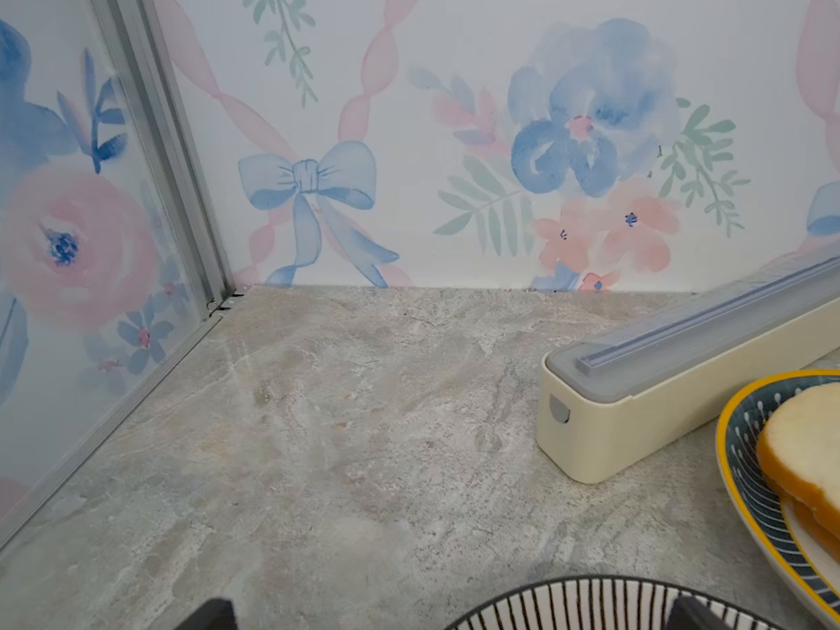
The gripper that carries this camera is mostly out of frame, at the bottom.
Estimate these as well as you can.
How much reach is still needed along the approach axis to get level with the grey lid?
7 in.
how far left-right is the grey lid relative to the hand
Right by 4 in.
